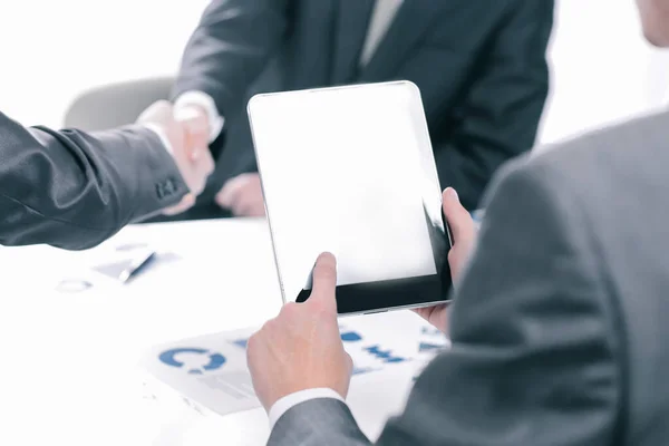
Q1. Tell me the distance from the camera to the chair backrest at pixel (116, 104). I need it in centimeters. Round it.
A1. 206cm

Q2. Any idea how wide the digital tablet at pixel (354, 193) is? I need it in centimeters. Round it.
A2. 19cm

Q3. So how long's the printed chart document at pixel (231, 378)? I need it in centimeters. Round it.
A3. 34cm

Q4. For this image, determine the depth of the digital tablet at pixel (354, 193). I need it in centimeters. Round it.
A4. 130cm

